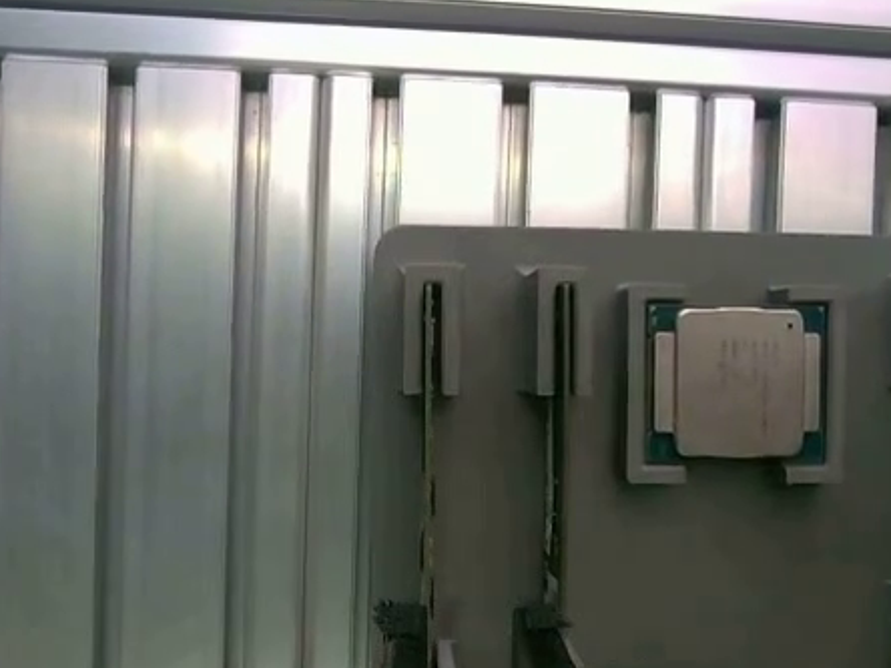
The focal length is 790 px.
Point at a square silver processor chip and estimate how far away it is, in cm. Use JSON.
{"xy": [741, 356], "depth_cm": 22.5}
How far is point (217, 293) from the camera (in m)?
0.24
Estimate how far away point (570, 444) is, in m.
0.24
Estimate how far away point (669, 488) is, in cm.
23.8
